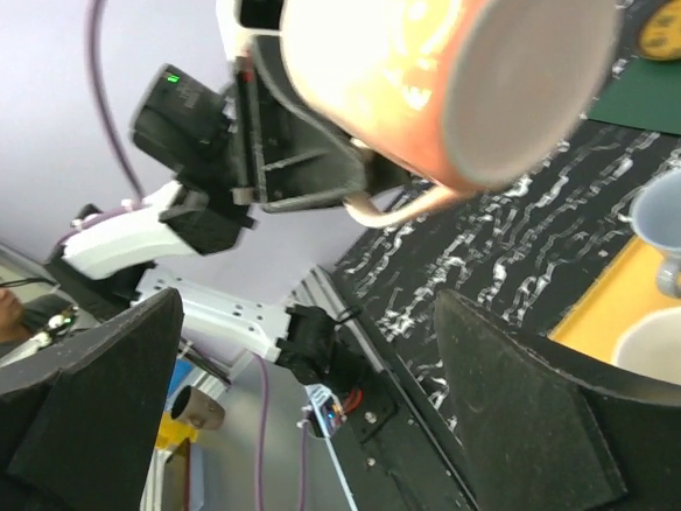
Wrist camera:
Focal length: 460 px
is the yellow tray at 625,294 farther from the camera than the salmon-pink mug at 460,62 or closer? one word please -> farther
relative to the salmon-pink mug at 460,62, is the yellow tray at 625,294 down or up in the photo -> down
With the gripper not moving, is it right or left that the salmon-pink mug at 460,62 must go in the image to align with it? -> left
To get to the salmon-pink mug at 460,62 in this view, which way must the yellow tray at 625,294 slide, left or right? -> left
